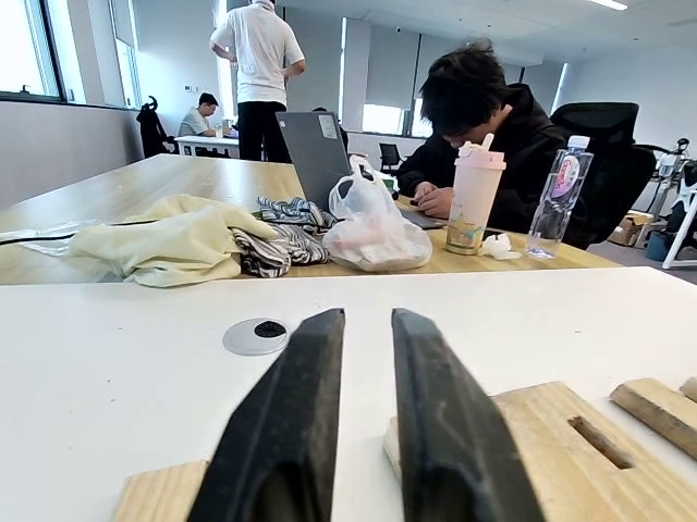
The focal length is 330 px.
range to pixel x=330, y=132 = 61.9 cm
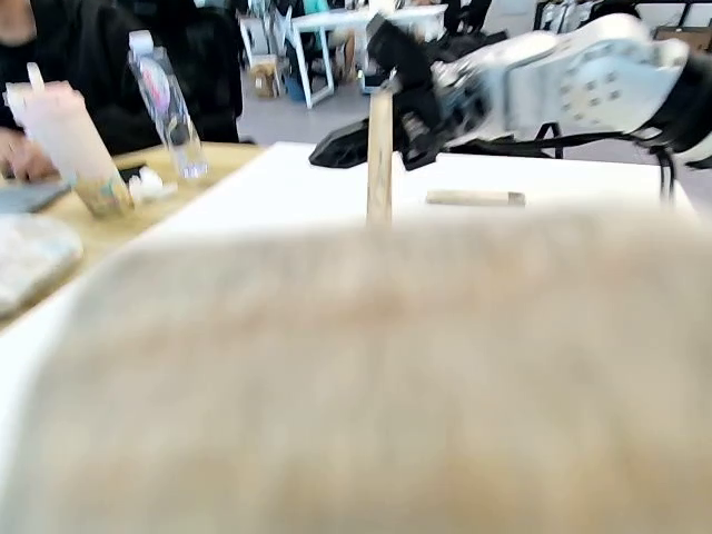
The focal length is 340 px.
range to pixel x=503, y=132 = 26.2 cm
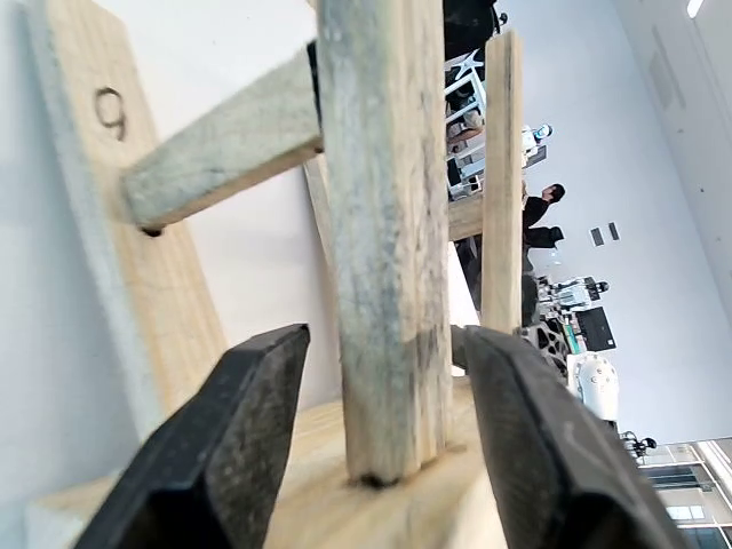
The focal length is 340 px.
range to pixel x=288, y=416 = 7.8 cm
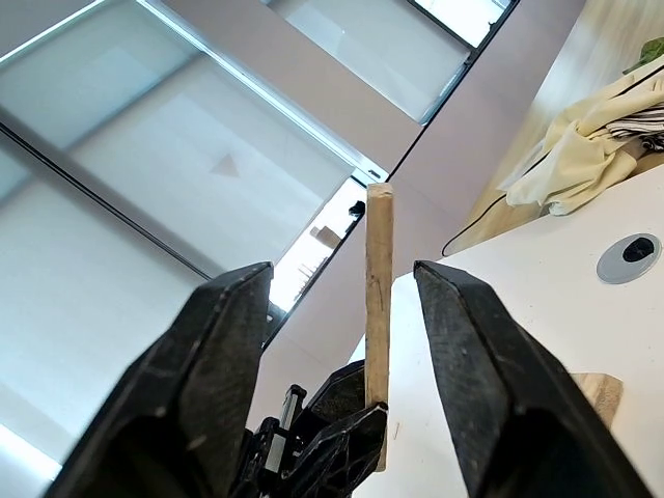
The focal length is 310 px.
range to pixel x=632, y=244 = 30.3 cm
